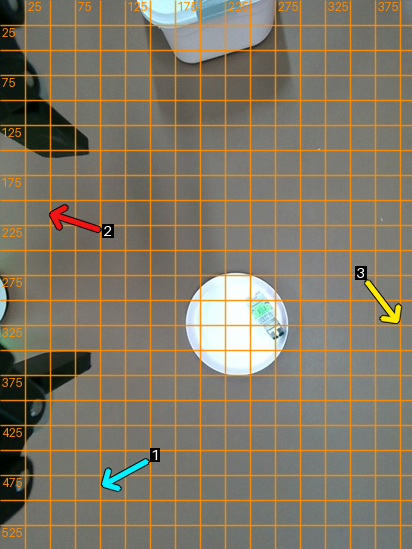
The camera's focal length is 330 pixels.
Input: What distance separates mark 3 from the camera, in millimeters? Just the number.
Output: 564
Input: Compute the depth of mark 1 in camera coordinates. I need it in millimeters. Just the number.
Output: 653
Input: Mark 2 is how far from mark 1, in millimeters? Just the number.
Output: 557
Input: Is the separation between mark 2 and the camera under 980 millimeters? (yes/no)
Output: Yes
